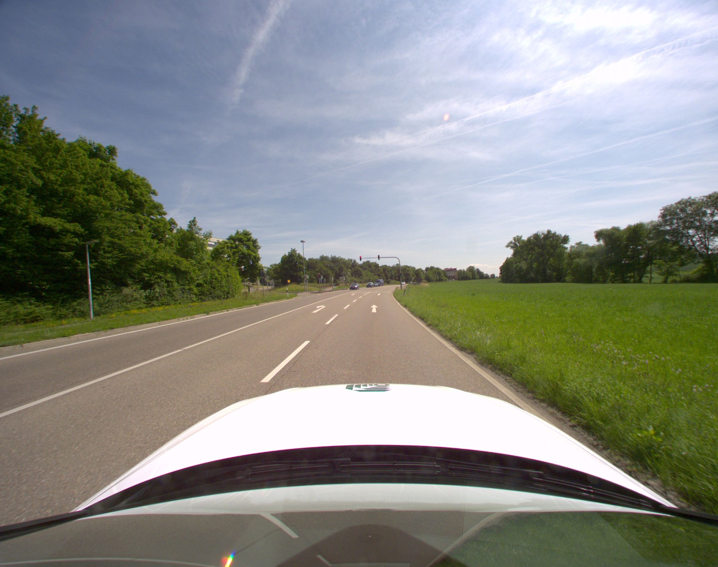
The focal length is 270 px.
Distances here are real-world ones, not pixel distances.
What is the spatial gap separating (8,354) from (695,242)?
314 feet

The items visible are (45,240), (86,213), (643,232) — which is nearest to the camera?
(45,240)

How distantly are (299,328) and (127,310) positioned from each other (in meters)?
16.2

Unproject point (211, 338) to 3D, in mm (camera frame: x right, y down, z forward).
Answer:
(-4448, 1615, 7831)

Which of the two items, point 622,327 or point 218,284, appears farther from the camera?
point 218,284

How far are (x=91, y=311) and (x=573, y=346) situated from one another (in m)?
22.4

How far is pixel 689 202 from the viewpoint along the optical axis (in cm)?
5951

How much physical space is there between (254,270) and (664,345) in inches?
1575

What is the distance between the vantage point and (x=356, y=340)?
23.7ft

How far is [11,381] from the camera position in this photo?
14.7 feet

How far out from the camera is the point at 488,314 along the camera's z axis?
1136 cm

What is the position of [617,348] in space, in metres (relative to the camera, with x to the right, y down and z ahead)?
(5.02, 1.30, 5.32)

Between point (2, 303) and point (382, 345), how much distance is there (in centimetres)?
1706

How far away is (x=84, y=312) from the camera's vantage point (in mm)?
15305

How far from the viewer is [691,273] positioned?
61.7 m

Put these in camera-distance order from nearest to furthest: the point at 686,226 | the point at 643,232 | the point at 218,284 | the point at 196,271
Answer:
the point at 196,271
the point at 218,284
the point at 686,226
the point at 643,232

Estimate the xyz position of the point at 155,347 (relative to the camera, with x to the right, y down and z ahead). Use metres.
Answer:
(-5.25, 1.63, 6.77)

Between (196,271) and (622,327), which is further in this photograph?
(196,271)

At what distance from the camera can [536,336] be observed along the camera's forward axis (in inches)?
249

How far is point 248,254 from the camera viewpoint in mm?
36875

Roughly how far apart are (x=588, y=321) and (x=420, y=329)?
5.06 meters

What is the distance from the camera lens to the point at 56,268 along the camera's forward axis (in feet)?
45.7
